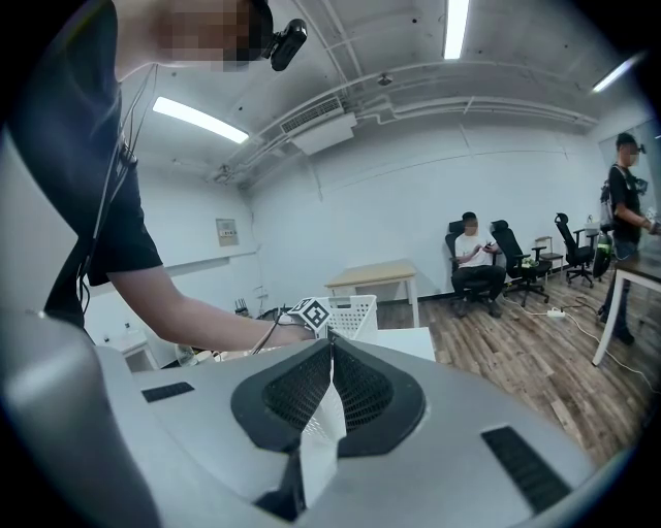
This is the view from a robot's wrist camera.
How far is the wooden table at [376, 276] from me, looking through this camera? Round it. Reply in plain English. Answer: Measured from the camera, the wooden table at [376, 276] is 1.7 metres away.
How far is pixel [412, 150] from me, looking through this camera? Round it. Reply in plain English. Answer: Measured from the camera, pixel [412, 150] is 2.0 metres away.
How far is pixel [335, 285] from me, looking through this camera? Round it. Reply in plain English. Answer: Measured from the camera, pixel [335, 285] is 1.8 metres away.
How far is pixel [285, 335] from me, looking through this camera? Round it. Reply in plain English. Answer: Measured from the camera, pixel [285, 335] is 0.3 metres away.
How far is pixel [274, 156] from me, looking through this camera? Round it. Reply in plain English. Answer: Measured from the camera, pixel [274, 156] is 2.8 metres away.
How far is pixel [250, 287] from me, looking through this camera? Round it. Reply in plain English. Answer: Measured from the camera, pixel [250, 287] is 3.2 metres away.
